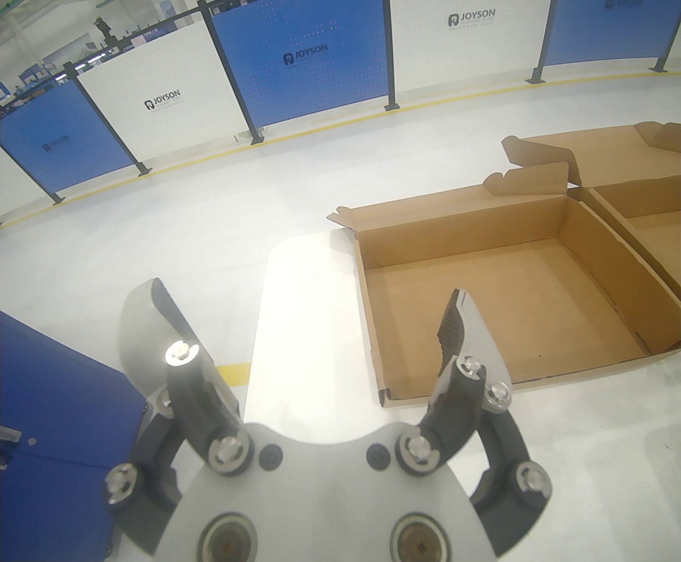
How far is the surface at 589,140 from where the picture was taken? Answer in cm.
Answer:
approx. 47.2 cm
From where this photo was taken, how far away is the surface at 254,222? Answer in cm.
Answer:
approx. 184.3 cm
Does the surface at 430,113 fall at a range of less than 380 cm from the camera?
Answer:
yes
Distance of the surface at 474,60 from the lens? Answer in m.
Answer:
approx. 2.301 m
